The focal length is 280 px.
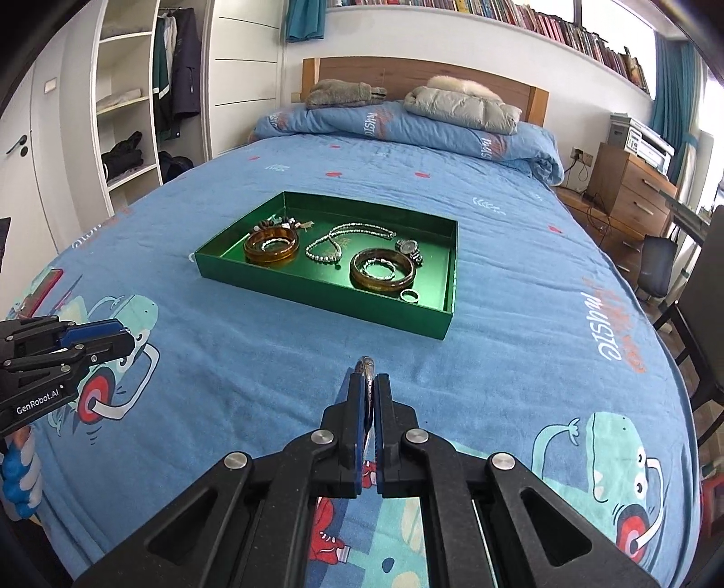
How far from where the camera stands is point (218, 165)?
75.9cm

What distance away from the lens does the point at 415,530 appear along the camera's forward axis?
141 mm

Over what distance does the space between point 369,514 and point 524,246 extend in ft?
1.563

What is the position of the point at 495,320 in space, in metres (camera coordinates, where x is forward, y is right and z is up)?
(0.286, 0.140, -0.013)

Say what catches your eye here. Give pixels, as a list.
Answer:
- bangle (368,369)

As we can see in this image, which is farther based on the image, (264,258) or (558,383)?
(264,258)

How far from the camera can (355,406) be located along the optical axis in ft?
0.291

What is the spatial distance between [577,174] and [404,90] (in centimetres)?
123.1

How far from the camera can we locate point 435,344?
255 millimetres

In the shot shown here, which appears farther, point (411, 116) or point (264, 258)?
point (411, 116)

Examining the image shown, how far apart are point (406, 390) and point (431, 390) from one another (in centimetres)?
2.2

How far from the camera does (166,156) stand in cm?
105.4

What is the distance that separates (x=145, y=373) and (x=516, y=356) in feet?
1.230

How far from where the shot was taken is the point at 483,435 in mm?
190

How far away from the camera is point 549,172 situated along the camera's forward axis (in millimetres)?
1004

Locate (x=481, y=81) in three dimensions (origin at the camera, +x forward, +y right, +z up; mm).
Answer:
(1122, 657, 1325)

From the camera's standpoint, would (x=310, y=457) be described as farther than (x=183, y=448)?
No

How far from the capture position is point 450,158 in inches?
38.28
